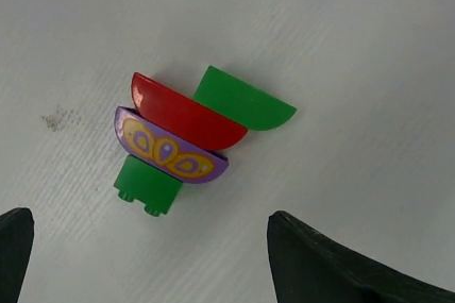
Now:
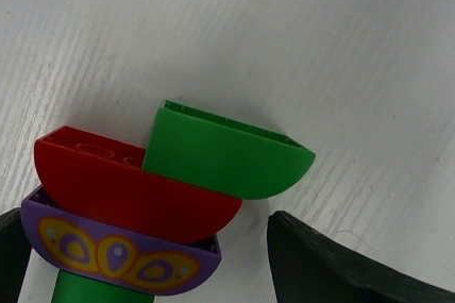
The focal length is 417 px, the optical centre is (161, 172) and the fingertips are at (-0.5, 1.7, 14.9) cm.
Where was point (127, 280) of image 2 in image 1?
[168, 167]
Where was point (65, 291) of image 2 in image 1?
[128, 169]
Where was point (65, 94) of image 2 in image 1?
[152, 59]
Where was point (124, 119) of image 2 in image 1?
[187, 79]
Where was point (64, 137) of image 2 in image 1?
[148, 79]
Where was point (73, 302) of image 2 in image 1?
[132, 177]
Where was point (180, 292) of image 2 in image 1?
[200, 183]
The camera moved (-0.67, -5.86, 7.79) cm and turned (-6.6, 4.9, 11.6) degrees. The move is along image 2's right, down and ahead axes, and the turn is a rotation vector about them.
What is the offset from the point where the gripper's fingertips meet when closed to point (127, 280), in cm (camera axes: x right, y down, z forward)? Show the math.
In image 1: (168, 167)
Lens distortion: small
With the camera's turn undone = (168, 167) rotated by (6.6, -4.9, -11.6) degrees = (126, 121)
Parallax in y = 121 − 280 = -159 px
Pixels from centre = 121 − 172 = -51 px
Depth = (focal length × move down − pixels from centre × move ahead) ÷ parallax = (417 × (-5.86) − (-51) × 7.79) ÷ (-159) = (-2443.62 − (-397.29)) ÷ (-159) = -2046.33 ÷ (-159) = 12.9 cm
Right of the camera = (x − centre x) × depth ÷ focal length = (127 − 161) × 12.9 ÷ 417 = -1.1 cm
Down from the camera = (y − centre y) × depth ÷ focal length = (280 − 172) × 12.9 ÷ 417 = 3.3 cm
From the fingertips = (right, down, depth) − fingertips = (-1.1, 3.3, 12.9) − (-0.5, 1.7, 14.9) = (-0.6, 1.6, -2.0) cm
Would the fingertips close on that exact spot? maybe
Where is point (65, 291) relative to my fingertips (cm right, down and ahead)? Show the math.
In image 1: (128, 169)
Lens distortion: small
With the camera's turn undone = (128, 169) rotated by (6.6, -4.9, -11.6) degrees = (87, 131)
Parallax in y = 131 − 291 = -160 px
Pixels from centre = 131 − 172 = -41 px
Depth = (focal length × move down − pixels from centre × move ahead) ÷ parallax = (417 × (-5.86) − (-41) × 7.79) ÷ (-160) = (-2443.62 − (-319.39)) ÷ (-160) = -2124.23 ÷ (-160) = 13.3 cm
Right of the camera = (x − centre x) × depth ÷ focal length = (65 − 161) × 13.3 ÷ 417 = -3.1 cm
Down from the camera = (y − centre y) × depth ÷ focal length = (291 − 172) × 13.3 ÷ 417 = 3.8 cm
From the fingertips = (right, down, depth) − fingertips = (-3.1, 3.8, 13.3) − (-0.5, 1.7, 14.9) = (-2.6, 2.1, -1.6) cm
Would the fingertips close on that exact spot? maybe
